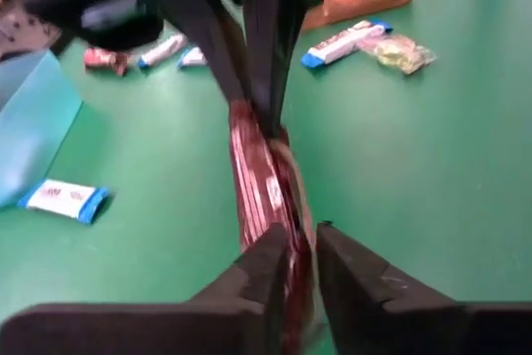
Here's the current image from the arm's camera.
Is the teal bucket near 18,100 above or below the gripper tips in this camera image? In the camera image, the teal bucket near 18,100 is above the gripper tips.
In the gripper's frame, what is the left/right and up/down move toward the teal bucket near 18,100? Move the gripper 10.2 inches to the left and 1.0 inches up.
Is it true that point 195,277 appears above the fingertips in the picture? No.
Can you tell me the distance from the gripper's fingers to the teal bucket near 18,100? My estimate: 13.3 inches.
